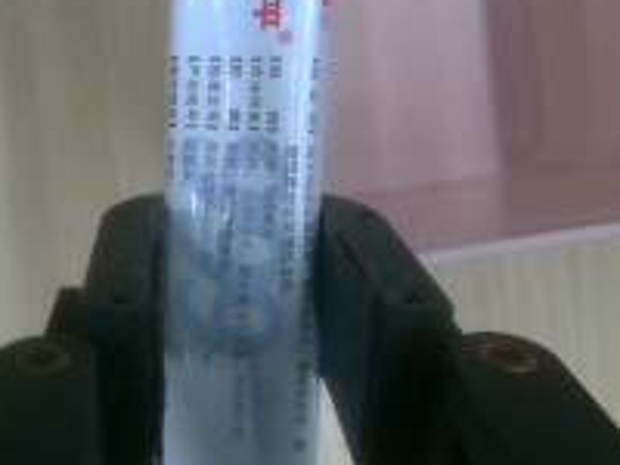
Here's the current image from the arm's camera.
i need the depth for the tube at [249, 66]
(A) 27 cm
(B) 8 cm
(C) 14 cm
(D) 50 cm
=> B
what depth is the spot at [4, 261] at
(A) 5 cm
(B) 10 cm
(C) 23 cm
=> C
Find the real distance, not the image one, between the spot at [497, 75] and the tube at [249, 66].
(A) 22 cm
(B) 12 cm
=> A
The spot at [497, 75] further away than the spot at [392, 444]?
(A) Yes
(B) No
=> A
